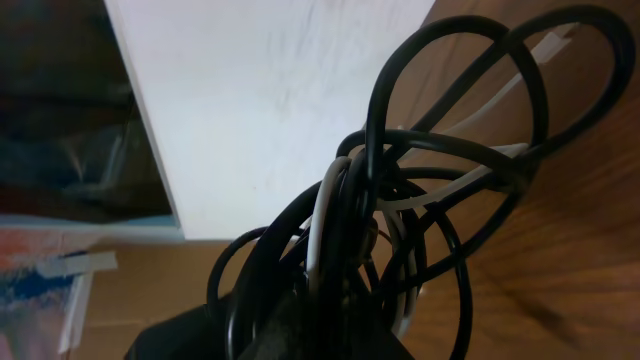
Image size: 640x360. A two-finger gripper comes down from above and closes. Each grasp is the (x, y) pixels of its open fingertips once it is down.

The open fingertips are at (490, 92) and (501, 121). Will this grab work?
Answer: Yes

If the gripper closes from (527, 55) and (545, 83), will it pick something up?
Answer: No

